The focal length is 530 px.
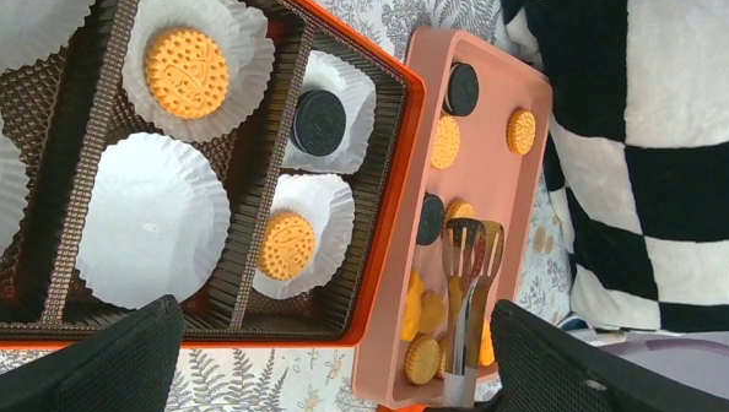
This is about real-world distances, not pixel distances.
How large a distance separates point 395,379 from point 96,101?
364 millimetres

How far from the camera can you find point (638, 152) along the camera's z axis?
0.554 meters

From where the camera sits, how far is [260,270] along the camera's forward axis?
0.362 metres

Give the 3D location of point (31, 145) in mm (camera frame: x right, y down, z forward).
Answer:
(-158, -29, 244)

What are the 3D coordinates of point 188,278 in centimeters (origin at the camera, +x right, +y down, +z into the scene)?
(-10.6, 4.4, 31.1)

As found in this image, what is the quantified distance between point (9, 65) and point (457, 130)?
0.347 metres

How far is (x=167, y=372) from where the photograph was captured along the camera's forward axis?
0.430ft

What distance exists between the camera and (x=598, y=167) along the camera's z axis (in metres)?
0.608

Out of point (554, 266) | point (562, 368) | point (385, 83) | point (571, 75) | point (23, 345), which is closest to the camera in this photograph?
point (562, 368)

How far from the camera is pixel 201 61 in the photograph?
0.976ft

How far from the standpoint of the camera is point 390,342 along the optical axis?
0.447 meters

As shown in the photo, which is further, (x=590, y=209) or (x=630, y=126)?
(x=590, y=209)

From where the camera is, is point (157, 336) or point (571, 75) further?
point (571, 75)

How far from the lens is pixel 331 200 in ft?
1.282

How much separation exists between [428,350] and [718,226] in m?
0.360

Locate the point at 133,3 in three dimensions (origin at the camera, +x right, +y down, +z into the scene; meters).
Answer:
(-0.104, -0.091, 0.237)

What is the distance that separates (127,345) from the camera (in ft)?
0.347

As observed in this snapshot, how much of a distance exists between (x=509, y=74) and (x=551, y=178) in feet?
0.706

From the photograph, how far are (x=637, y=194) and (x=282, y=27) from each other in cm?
46.1

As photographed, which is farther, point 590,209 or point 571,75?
point 590,209

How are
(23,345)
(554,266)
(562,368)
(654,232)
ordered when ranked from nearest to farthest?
(562,368)
(23,345)
(654,232)
(554,266)

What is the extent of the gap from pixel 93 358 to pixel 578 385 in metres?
0.088

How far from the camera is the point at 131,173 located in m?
0.278
